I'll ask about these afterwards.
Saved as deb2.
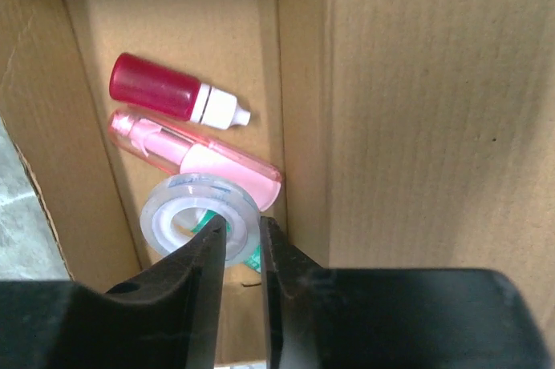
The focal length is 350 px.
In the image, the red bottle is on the left.
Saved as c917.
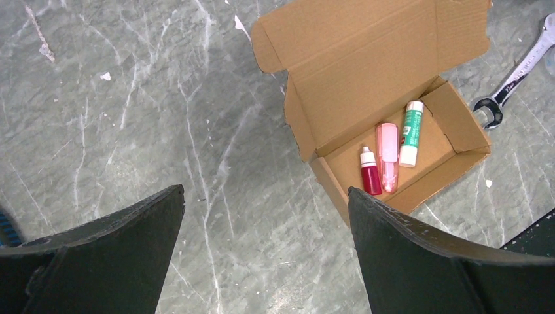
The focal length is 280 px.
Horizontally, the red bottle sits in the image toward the right.
